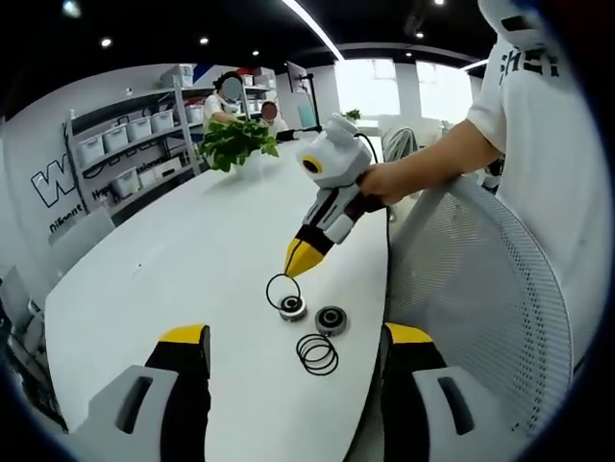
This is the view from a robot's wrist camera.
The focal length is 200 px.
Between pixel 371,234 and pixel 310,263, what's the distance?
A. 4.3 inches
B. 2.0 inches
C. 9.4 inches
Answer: C. 9.4 inches
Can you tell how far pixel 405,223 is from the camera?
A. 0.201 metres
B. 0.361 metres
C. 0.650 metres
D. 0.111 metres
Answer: B. 0.361 metres
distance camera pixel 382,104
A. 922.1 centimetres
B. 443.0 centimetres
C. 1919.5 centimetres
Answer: B. 443.0 centimetres
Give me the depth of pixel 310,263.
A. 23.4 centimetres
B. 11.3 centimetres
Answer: A. 23.4 centimetres
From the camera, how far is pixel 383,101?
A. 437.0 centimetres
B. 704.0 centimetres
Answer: A. 437.0 centimetres
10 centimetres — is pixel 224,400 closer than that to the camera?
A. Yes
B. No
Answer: B. No
